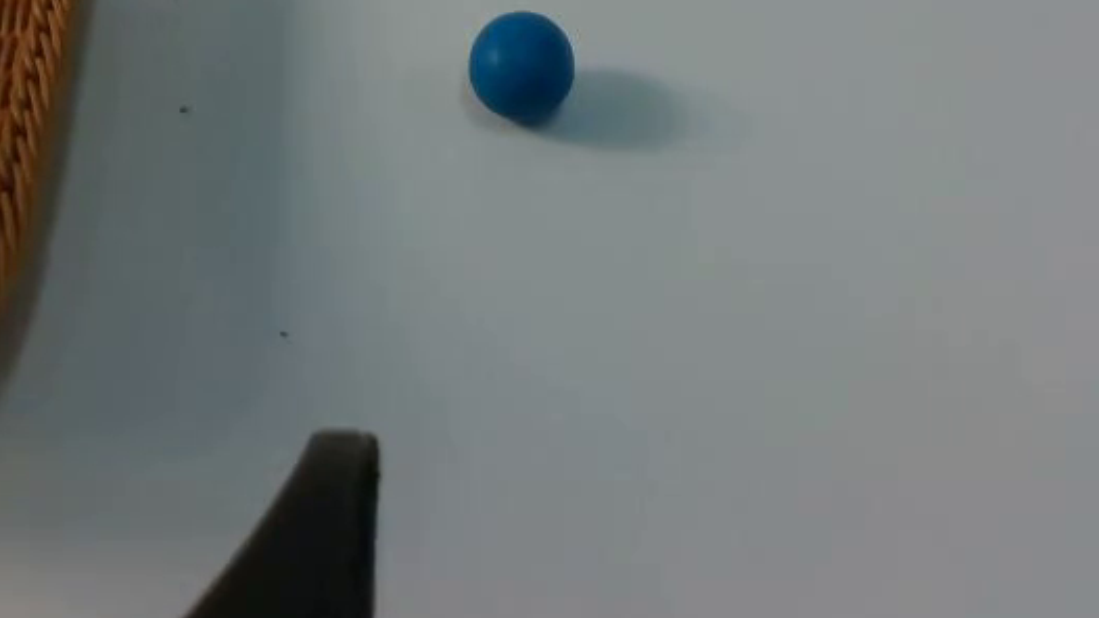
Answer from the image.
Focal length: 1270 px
To fit around the small blue ball, the fingers should spread 0.043 metres.
Seen from the camera, the basket lies at a depth of 0.488 metres.
The z-distance from the camera to the small blue ball is 0.491 metres.
